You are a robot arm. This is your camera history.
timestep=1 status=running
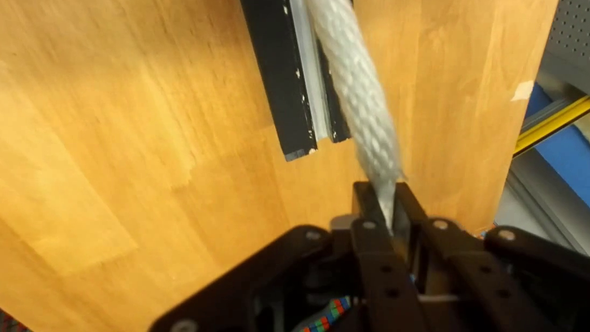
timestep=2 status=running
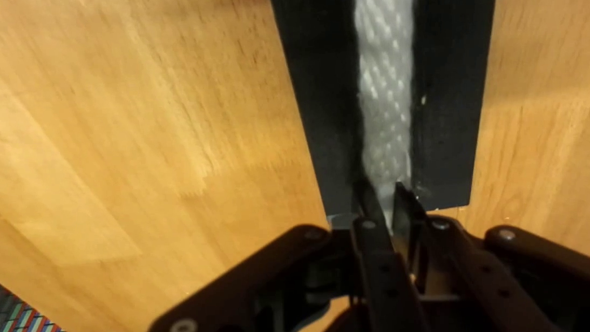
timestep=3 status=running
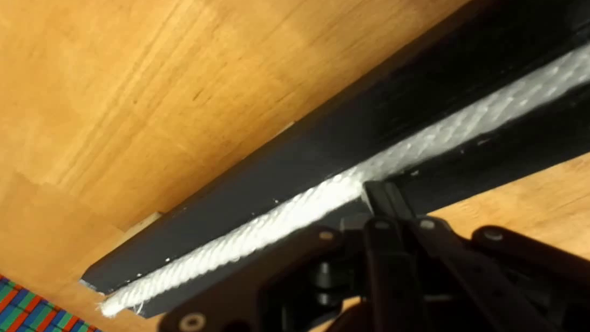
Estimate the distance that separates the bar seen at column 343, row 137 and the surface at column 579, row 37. 8.6 cm
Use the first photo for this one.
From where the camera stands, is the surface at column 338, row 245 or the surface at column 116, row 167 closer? the surface at column 338, row 245
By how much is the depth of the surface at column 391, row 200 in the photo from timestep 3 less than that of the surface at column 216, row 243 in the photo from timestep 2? 16.2 cm
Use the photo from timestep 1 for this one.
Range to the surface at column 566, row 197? 98.3 cm
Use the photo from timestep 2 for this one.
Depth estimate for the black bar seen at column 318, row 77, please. 13.9 cm
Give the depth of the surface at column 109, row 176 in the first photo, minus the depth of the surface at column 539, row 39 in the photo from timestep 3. 22.8 cm
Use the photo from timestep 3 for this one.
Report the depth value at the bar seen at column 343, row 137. 16.4 cm
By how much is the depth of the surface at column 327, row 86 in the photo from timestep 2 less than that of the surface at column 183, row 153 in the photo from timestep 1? 21.1 cm
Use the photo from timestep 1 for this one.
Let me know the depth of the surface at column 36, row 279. 39.4 cm
